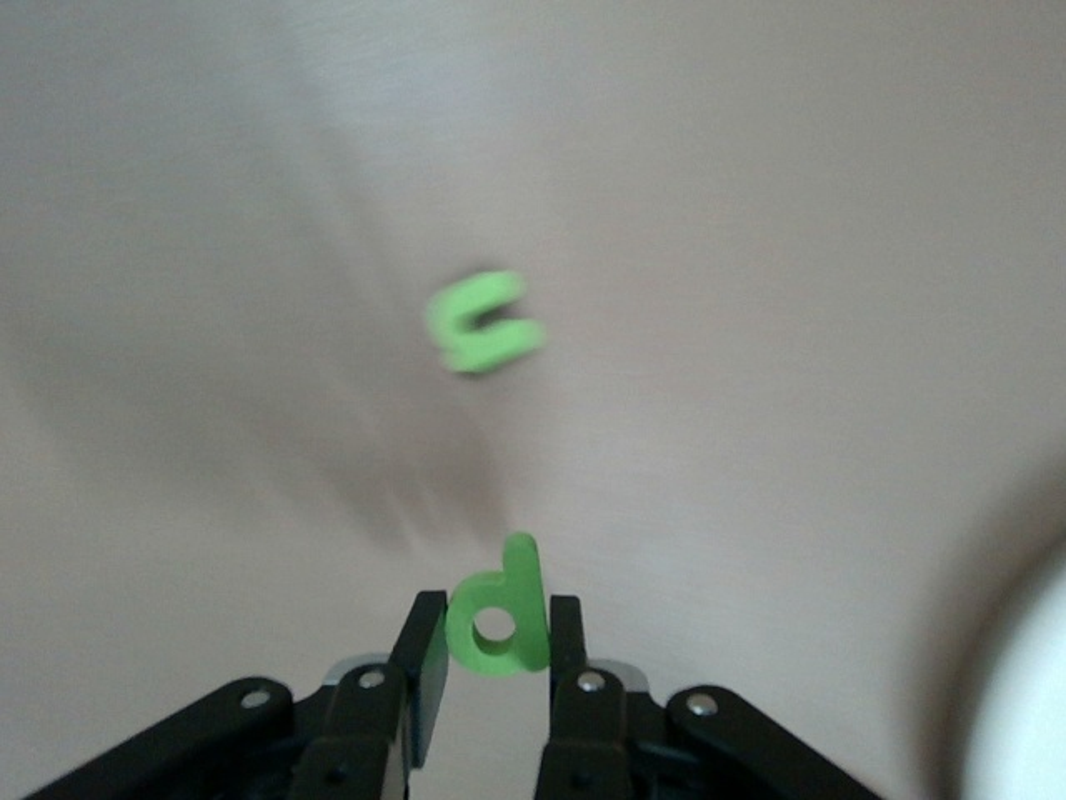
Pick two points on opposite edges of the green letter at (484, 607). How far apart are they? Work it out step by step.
Actual span ≈ 2.2 cm
Opposite edges: (446, 612), (544, 600)
Span in the image = √((544 − 446)² + (612 − 600)²) = 99 px
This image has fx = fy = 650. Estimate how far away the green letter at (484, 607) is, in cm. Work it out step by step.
Distance = focal length × actual span / span in the image = 650 × 2.2 / 99 = 14.4 cm
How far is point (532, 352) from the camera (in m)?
0.18
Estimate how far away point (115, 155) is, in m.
0.17
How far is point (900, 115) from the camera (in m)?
0.18
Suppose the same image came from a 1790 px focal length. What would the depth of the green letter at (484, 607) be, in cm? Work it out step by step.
Distance = focal length × actual span / span in the image = 1790 × 2.2 / 99 = 39.8 cm
